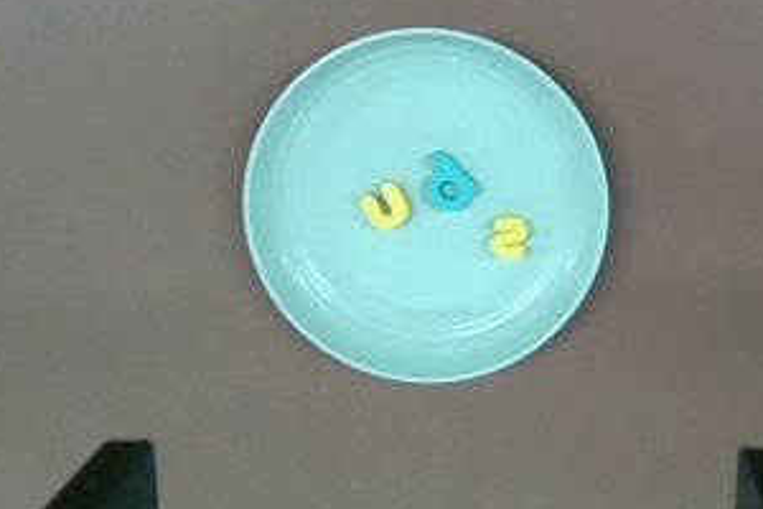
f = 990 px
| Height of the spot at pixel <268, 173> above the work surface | 19 mm. |
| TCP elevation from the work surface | 393 mm. |
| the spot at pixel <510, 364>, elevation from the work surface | 24 mm. |
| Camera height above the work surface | 546 mm. |
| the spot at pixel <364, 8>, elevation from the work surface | 0 mm. |
